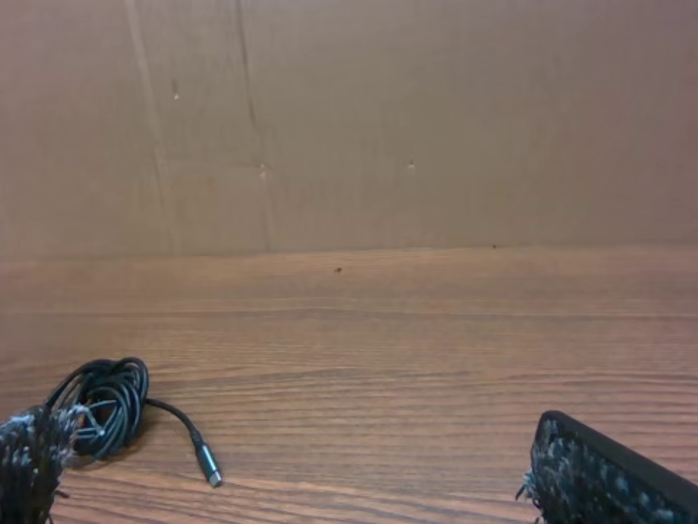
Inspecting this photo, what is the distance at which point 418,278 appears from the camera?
1.823ft

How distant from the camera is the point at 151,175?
0.624 metres

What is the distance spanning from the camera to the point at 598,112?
0.548 meters

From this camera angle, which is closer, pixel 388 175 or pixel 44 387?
pixel 44 387

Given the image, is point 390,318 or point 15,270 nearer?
point 390,318

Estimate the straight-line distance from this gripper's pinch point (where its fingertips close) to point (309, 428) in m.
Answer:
0.271

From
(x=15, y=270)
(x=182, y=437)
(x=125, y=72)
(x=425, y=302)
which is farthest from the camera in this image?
(x=15, y=270)

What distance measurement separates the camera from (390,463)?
31.8 centimetres

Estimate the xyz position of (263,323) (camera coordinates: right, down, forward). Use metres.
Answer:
(-0.090, 0.065, 0.489)

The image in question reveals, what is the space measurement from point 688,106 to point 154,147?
0.627 meters

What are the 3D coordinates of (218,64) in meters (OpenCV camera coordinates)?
(-0.159, -0.240, 0.559)

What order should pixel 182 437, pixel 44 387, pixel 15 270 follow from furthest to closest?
pixel 15 270, pixel 44 387, pixel 182 437

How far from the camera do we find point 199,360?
0.435 meters

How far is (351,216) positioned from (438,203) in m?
0.111

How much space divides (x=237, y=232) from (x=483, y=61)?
370 millimetres

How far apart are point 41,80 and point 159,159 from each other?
7.26 inches

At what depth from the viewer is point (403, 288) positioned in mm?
536

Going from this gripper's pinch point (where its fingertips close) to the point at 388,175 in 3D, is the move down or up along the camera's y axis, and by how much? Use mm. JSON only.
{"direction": "up", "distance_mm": 142}

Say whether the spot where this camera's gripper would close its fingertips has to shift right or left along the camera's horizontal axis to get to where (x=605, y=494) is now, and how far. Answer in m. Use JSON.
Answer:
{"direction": "right", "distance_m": 0.049}

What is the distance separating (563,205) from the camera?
0.595 metres

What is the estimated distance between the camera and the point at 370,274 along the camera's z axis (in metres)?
0.575

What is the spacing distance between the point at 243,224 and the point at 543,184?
0.383m

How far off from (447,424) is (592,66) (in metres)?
0.420

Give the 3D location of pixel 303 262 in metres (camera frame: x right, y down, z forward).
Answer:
(-0.062, 0.001, 0.620)

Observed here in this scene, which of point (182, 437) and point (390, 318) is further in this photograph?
point (390, 318)

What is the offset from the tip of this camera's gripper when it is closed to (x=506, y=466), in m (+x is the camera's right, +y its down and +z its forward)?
(0.109, 0.097, 0.218)

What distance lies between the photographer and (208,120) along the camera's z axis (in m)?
0.587
